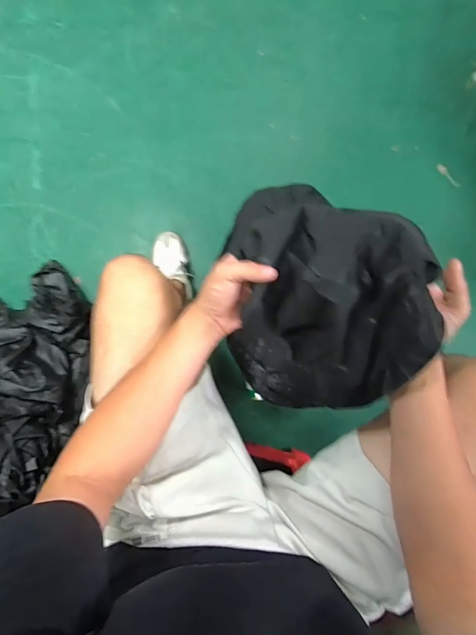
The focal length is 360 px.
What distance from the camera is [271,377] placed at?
2.365 feet

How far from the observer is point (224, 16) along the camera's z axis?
1.119 meters

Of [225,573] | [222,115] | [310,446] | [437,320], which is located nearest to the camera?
[225,573]

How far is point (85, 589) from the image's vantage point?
27.6 centimetres

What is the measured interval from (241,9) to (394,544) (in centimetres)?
141.5

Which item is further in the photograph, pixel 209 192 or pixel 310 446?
pixel 209 192

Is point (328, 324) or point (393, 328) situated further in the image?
point (328, 324)

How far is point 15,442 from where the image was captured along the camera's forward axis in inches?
32.92

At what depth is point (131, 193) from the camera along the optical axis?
1.037 meters

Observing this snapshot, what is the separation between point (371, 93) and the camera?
1104 millimetres

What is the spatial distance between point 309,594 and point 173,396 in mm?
258

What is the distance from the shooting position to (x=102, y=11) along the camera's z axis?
1.173 m

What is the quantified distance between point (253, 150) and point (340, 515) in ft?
3.253

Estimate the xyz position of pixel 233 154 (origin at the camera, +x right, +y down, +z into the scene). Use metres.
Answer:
(-0.014, -0.495, 1.088)

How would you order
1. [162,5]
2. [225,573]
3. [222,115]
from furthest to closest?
[162,5], [222,115], [225,573]

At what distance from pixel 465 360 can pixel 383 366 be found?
0.167 metres

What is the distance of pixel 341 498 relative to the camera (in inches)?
19.10

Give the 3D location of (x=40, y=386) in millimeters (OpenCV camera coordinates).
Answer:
(-482, 167, 874)

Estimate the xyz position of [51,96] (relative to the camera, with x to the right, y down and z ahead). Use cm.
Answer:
(-59.8, -70.8, 114.9)

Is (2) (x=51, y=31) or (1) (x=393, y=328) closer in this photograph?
(1) (x=393, y=328)

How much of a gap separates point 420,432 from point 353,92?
3.681 ft

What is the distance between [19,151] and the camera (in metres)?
1.109

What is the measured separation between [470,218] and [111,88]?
3.884ft
